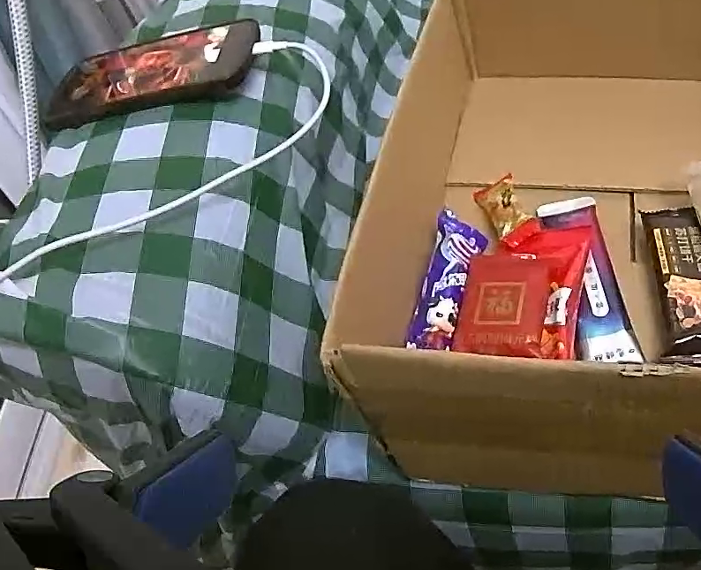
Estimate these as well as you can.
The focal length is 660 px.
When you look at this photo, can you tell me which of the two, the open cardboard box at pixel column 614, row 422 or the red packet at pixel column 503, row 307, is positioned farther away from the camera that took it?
red packet
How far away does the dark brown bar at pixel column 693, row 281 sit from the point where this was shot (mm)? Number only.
342
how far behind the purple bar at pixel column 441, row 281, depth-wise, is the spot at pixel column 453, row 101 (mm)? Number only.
94
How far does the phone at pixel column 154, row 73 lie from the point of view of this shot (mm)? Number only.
418
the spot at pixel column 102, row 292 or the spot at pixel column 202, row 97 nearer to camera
spot at pixel column 102, row 292
